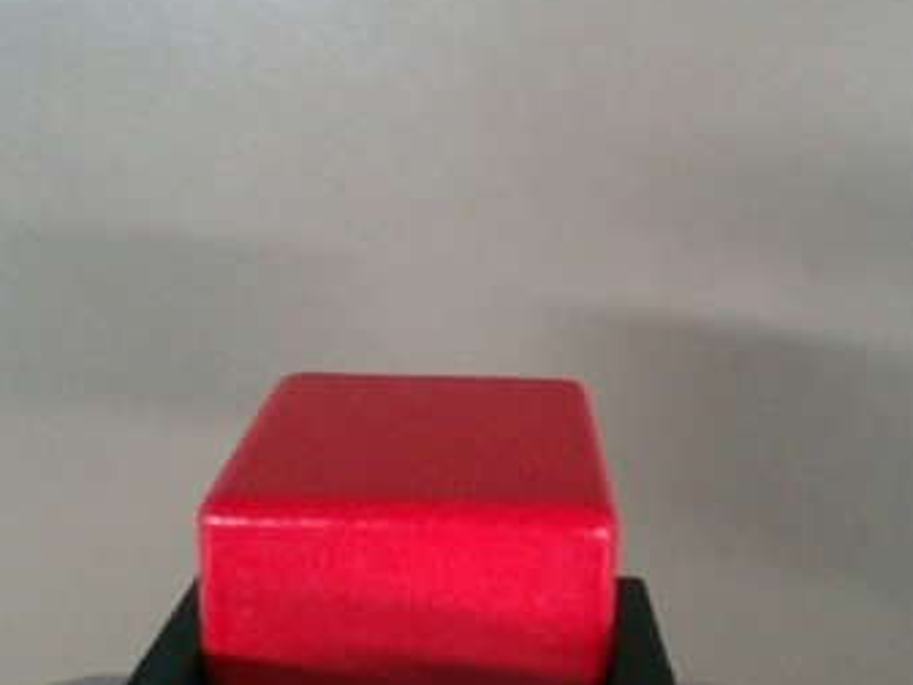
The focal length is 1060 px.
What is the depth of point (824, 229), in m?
0.29
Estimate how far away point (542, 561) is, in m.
0.12
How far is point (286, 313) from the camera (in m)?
0.31
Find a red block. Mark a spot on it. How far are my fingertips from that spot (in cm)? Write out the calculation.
Where the fingertips would meet: pixel (417, 674), depth: about 16.4 cm
Red block: pixel (406, 534), depth: about 12.4 cm
Ahead = object depth - fingertip depth = 12.4 - 16.4 = -4.0 cm
Right of the fingertips: about 0.1 cm
Down from the fingertips: about -3.2 cm
Distance = sqrt(ahead^2 + right^2 + down^2) = sqrt((-4.0)^2 + 0.1^2 + (-3.2)^2) = 5.1 cm
